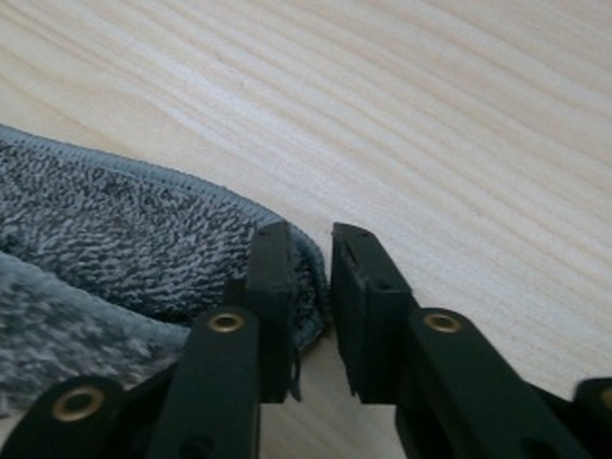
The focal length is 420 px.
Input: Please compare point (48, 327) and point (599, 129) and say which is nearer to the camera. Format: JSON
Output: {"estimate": "point (48, 327)"}
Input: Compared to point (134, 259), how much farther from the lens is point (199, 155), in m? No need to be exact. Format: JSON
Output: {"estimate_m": 0.03}
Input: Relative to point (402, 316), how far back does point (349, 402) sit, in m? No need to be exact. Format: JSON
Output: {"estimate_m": 0.03}
